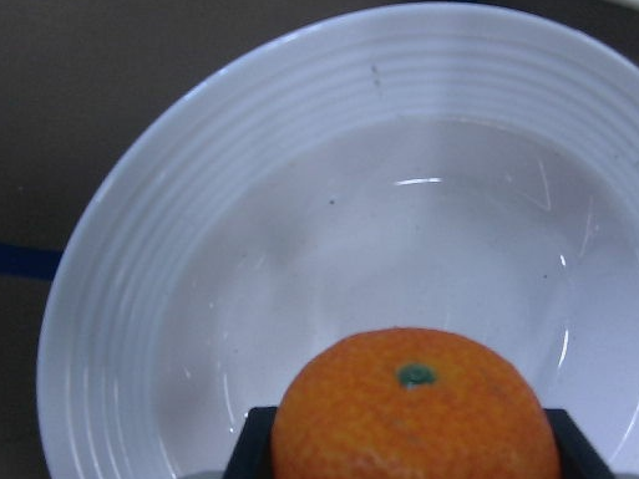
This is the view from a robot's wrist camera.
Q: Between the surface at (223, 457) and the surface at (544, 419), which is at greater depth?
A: The surface at (223, 457)
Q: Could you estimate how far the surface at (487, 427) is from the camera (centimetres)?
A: Roughly 11.6 cm
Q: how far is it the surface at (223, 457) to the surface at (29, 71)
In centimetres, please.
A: Roughly 13.1 cm
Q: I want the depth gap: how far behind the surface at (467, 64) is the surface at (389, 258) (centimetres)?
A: Roughly 3.1 cm
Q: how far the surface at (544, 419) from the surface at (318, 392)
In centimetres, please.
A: Roughly 5.2 cm
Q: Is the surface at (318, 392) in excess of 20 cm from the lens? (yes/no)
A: No
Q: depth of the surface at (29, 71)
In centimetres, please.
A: Roughly 16.2 cm
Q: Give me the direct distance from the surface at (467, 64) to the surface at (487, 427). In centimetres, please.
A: Roughly 9.5 cm
